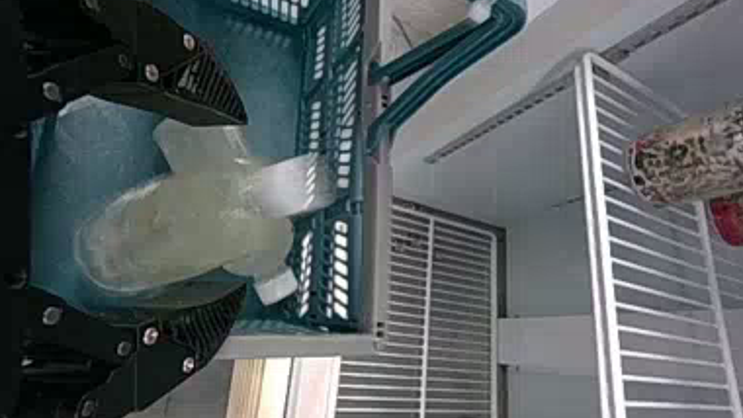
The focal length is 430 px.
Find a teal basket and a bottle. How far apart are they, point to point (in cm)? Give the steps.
Teal basket: at (286, 22), depth ≈ 34.1 cm
Bottle: at (702, 159), depth ≈ 31.3 cm
Difference across the image ≈ 33.6 cm
Depth difference = 34.1 − 31.3 = 2.8 cm
Distance = √(difference across the image² + depth difference²) = √(33.6² + 2.8²) = 33.7 cm
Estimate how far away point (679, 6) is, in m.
0.338
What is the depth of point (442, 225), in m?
0.867
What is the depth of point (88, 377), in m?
0.108
